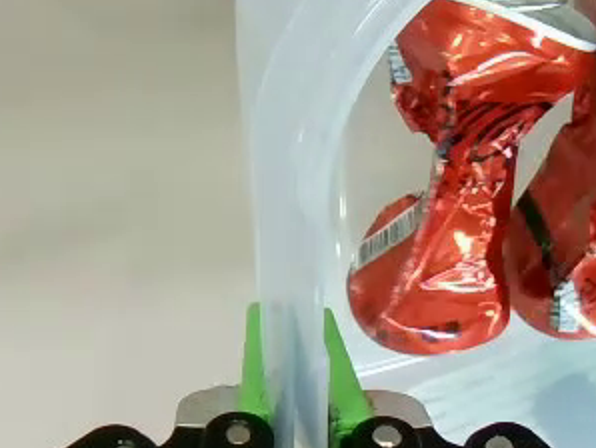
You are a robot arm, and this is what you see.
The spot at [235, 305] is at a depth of 0.39 meters.
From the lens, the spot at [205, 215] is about 0.36 meters away.
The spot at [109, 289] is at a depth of 0.36 meters.
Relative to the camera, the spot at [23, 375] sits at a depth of 0.37 meters.
